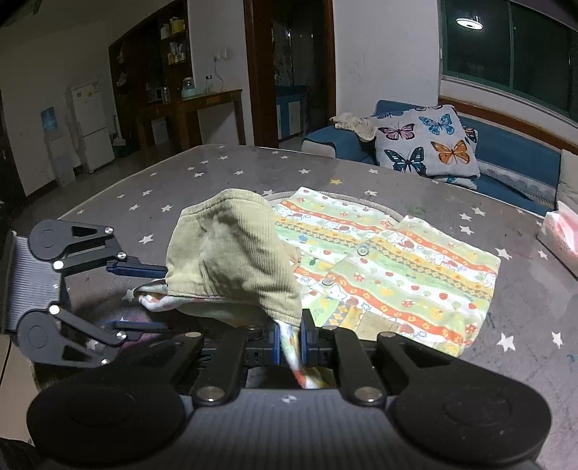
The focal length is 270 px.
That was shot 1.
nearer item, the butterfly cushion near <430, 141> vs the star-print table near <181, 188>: the star-print table
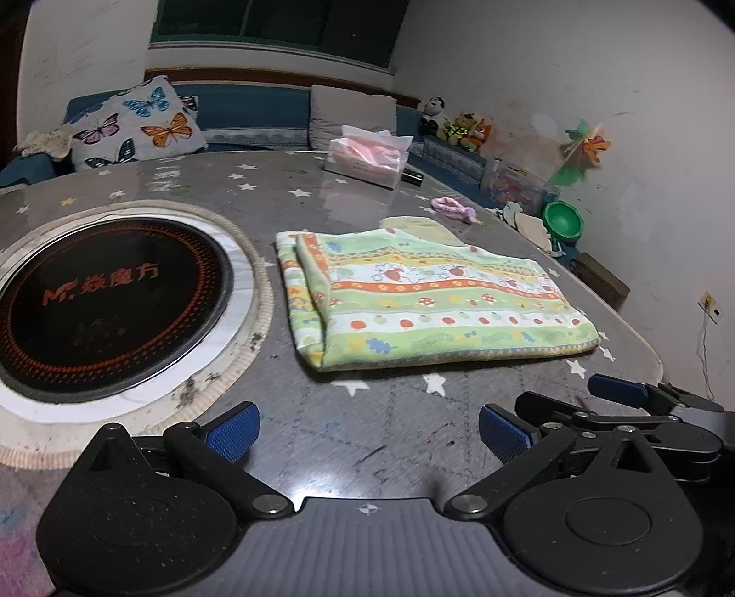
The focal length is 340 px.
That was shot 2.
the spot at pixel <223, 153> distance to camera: 0.50 m
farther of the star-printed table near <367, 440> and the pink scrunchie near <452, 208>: the pink scrunchie
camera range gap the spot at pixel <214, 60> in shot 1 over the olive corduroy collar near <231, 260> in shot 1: 2.03 m
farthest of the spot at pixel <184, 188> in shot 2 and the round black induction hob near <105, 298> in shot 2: the spot at pixel <184, 188> in shot 2
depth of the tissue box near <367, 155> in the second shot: 0.50 m
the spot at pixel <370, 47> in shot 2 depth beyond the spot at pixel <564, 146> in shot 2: 0.70 m
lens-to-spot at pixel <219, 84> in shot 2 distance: 1.44 m
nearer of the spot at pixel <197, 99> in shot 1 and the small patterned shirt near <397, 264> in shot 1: the small patterned shirt near <397, 264> in shot 1
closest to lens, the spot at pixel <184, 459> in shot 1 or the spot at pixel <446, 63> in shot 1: the spot at pixel <184, 459> in shot 1
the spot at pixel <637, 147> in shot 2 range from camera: 1.21 m
